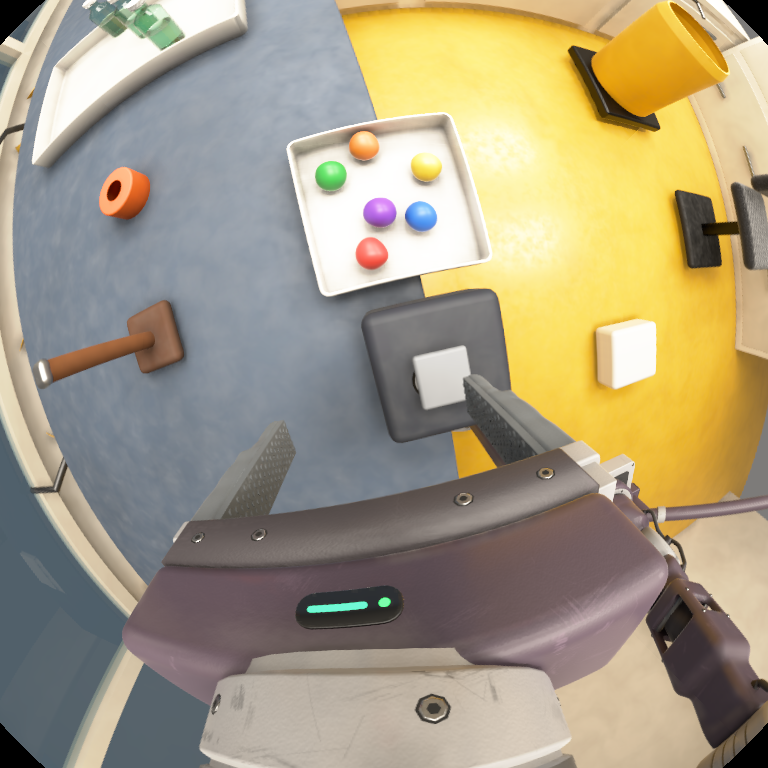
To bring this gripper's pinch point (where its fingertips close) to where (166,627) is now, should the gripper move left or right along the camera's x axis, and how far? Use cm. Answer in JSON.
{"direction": "left", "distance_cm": 3.9}

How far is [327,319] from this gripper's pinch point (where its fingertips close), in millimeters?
260

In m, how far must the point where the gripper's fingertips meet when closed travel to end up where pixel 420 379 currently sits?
0.150

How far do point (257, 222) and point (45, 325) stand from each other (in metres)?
0.581

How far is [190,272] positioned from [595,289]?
1628 mm

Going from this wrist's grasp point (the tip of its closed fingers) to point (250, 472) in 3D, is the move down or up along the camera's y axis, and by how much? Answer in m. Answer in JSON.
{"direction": "down", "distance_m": 0.020}

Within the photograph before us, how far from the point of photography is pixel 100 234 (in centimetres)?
34.2

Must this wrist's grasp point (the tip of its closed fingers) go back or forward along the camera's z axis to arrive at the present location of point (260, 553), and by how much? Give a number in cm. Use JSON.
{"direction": "back", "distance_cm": 12.5}

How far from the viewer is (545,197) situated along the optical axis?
1115 mm

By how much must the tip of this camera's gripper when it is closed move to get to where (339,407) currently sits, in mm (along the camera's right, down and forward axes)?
(-60, 14, 262)

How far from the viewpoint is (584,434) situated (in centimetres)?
146.6

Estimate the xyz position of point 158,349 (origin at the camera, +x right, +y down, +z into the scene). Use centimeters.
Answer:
(-34.7, -5.3, 38.5)

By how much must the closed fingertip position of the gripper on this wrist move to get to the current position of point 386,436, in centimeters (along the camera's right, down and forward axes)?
(0.9, 5.9, 27.7)

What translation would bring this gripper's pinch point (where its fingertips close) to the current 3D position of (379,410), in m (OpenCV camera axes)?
(-0.002, 0.019, 0.265)

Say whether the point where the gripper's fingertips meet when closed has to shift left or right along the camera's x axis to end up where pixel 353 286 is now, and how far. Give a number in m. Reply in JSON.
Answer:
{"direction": "left", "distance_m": 0.035}

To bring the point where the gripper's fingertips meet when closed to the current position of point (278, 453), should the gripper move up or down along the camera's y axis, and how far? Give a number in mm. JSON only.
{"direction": "down", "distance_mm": 19}

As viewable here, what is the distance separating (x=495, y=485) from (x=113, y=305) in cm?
61.3

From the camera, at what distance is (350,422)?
1.487 ft

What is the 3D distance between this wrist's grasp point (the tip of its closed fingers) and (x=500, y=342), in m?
0.211

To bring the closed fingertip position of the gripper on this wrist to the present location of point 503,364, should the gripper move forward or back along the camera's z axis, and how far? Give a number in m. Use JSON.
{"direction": "forward", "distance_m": 0.153}
